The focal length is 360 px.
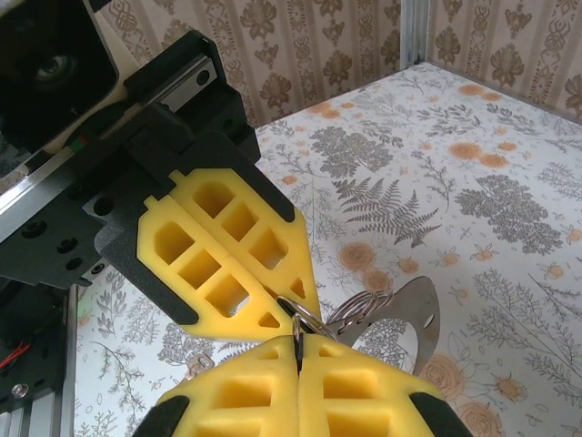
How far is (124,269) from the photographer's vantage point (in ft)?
0.334

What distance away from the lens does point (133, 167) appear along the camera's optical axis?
110mm

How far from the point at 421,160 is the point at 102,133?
0.458 m

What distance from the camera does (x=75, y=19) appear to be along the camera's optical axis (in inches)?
2.82

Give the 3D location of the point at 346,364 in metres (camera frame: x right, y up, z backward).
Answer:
(0.011, -0.030, -0.073)

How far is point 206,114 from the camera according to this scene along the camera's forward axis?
0.143 meters

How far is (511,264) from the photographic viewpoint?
1.174ft

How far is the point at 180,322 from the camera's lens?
10.3 centimetres

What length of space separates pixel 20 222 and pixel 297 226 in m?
0.080

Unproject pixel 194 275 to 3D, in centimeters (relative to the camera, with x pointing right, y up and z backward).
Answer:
(-3.0, -1.7, -10.8)

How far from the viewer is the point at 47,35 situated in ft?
0.231

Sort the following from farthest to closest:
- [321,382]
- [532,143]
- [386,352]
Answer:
[532,143] > [386,352] > [321,382]

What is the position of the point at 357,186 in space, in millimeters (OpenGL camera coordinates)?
(88, 44, -488)

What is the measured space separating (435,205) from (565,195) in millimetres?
144

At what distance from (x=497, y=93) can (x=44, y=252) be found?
67.1 centimetres

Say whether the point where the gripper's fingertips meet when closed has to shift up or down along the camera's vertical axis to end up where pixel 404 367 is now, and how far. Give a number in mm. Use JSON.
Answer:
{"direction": "down", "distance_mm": 94}

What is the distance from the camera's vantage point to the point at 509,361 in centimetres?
29.4

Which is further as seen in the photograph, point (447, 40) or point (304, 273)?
point (447, 40)

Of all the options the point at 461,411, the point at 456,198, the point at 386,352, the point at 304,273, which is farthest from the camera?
the point at 456,198

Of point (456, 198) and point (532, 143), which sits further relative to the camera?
point (532, 143)

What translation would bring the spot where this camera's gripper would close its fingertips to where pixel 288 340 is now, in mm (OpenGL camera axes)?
(-2, 6, 8)

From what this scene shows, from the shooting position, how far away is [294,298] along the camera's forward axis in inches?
4.36

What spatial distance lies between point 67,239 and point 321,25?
0.682m

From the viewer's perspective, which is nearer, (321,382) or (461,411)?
(321,382)

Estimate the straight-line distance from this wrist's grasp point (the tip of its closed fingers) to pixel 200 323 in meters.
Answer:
0.031

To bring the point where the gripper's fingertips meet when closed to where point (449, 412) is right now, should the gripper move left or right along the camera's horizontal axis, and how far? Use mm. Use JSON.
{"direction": "right", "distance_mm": 24}
